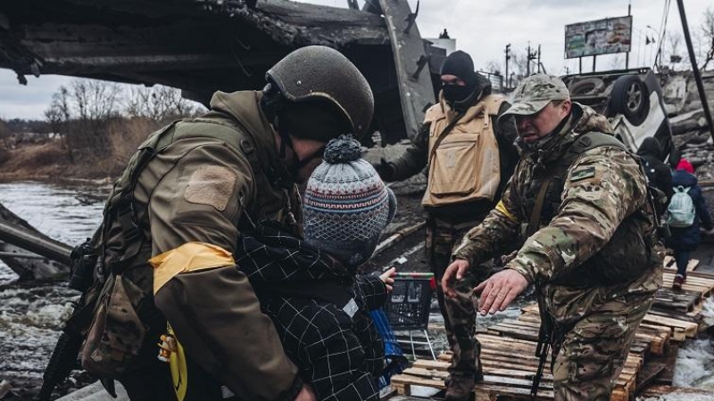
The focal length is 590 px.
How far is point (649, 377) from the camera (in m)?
4.691
